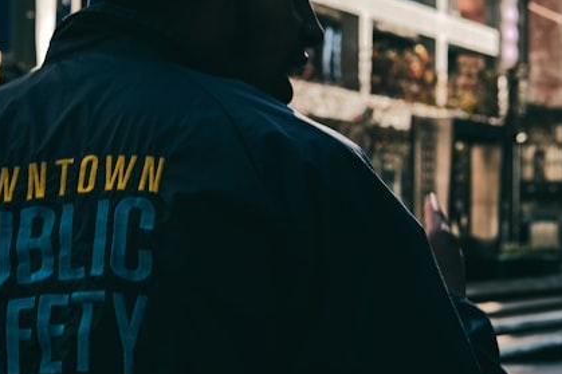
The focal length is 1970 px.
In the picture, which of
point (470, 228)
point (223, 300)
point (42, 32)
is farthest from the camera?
point (470, 228)

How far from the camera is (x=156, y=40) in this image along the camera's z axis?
2085mm

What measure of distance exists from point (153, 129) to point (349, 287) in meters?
0.26

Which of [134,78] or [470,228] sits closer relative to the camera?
[134,78]

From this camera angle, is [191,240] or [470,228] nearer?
[191,240]

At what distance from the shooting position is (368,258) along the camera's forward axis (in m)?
1.91

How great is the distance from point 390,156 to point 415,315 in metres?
56.9

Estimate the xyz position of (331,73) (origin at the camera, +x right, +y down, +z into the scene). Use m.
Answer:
(1.42, -3.17, 54.64)

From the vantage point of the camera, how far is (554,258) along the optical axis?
56240 mm

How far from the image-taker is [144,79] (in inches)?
79.7

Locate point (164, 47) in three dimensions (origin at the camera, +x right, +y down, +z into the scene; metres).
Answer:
(-0.12, -0.15, 2.08)

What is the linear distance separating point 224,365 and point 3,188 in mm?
325

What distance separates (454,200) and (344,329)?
162 ft

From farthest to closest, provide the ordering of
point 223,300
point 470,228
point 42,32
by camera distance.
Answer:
1. point 470,228
2. point 42,32
3. point 223,300

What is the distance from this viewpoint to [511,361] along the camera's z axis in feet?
64.2

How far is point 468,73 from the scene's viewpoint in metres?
61.1

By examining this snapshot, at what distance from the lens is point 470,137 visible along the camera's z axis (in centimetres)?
5371

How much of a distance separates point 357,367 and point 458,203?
162ft

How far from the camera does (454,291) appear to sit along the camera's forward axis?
226 centimetres

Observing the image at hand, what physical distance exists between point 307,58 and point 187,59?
0.25 meters

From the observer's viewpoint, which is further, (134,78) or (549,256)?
(549,256)

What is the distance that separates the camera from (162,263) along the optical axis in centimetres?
188

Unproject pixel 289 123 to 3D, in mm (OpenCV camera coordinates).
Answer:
(8, -63, 1962)
